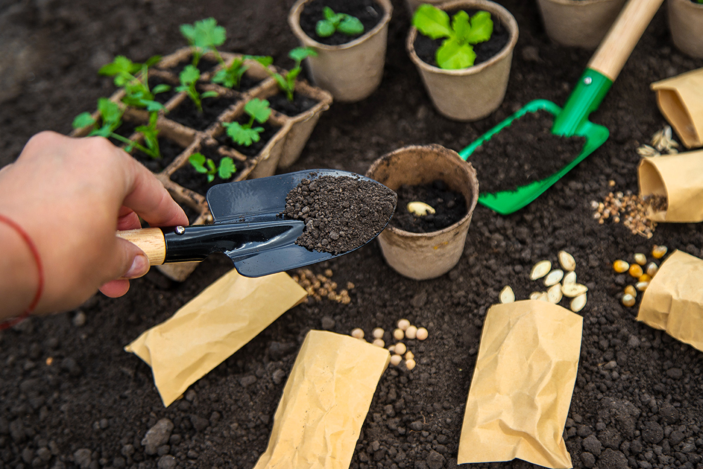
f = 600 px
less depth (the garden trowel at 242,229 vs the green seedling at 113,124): the garden trowel
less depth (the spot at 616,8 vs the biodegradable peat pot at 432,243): the biodegradable peat pot at 432,243
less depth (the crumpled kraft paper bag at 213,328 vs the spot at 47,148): the spot at 47,148
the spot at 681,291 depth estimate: 38 centimeters
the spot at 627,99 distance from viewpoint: 48 centimeters
